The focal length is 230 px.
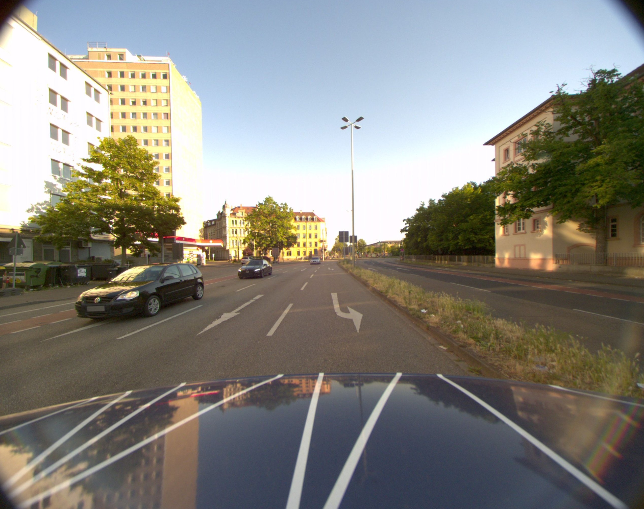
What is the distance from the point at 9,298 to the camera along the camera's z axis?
10.5 metres

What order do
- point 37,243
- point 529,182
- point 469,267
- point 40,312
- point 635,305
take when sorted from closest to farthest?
point 635,305 → point 40,312 → point 529,182 → point 37,243 → point 469,267

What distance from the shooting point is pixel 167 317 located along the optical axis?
673cm

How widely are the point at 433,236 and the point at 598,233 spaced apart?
60.8ft

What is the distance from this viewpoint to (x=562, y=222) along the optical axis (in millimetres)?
14631

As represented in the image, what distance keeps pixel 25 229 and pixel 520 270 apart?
38609 mm

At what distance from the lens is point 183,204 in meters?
51.5

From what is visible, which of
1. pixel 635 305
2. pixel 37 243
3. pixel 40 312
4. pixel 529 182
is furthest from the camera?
pixel 37 243

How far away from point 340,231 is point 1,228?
48.3 m

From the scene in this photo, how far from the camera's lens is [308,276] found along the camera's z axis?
18.0 meters

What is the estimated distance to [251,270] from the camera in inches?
654

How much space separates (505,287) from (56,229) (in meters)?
26.2

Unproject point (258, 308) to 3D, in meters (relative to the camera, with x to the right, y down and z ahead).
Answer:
(-2.11, 1.78, 7.54)

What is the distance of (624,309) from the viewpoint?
6.69 metres

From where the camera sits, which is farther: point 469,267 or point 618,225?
point 469,267

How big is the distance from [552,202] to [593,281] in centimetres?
556

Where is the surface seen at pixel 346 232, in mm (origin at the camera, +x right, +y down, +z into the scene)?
(5866, -5305, 55857)

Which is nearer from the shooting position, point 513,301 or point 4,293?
point 513,301

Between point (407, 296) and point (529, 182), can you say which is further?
point (529, 182)

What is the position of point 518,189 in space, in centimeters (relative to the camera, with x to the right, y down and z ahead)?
(1322, -433, 1561)

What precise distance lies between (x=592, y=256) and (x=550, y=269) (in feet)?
9.93

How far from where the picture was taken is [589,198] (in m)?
14.7

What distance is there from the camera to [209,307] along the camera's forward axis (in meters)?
7.92
